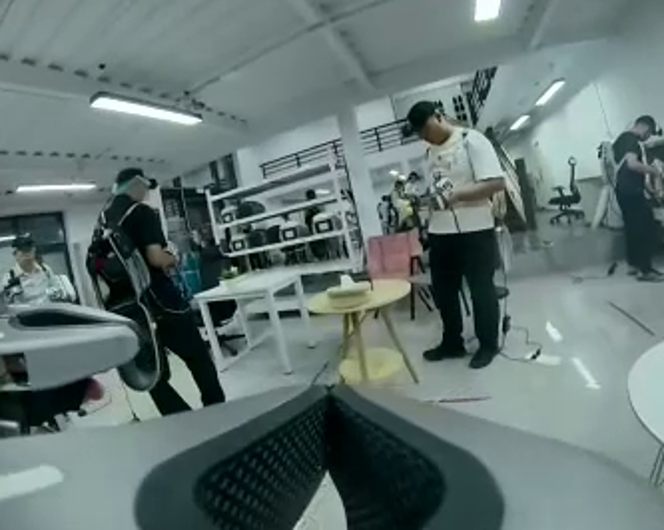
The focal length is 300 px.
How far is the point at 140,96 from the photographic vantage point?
98.60 inches

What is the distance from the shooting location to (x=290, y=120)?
391.6cm

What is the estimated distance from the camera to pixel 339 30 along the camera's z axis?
230.3 cm

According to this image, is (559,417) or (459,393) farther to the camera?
(459,393)

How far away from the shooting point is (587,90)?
2985mm

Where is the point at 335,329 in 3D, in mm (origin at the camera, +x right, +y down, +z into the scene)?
(43, 702, 3224)

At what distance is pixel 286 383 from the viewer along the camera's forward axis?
2.287 m

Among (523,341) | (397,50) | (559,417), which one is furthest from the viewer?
(397,50)

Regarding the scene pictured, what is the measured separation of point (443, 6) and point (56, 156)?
5.139 meters

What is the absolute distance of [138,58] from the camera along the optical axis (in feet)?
6.450

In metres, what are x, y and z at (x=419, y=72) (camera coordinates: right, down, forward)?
(1.072, -2.310, 3.128)

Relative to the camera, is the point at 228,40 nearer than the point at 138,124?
Yes

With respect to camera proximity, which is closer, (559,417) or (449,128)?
(559,417)

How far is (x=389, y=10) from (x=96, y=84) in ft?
8.949

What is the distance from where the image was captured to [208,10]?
1678 millimetres

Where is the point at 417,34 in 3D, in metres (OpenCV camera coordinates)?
(0.898, -2.362, 2.527)

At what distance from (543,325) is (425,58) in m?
3.156

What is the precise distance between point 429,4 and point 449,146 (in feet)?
5.363

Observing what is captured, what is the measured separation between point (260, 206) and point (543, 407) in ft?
12.444

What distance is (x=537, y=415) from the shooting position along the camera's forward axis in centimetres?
125.2

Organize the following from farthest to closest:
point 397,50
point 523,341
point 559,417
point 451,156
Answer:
point 397,50 > point 523,341 > point 451,156 > point 559,417

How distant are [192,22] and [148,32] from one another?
35.8 cm

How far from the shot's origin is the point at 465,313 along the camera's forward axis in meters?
2.734
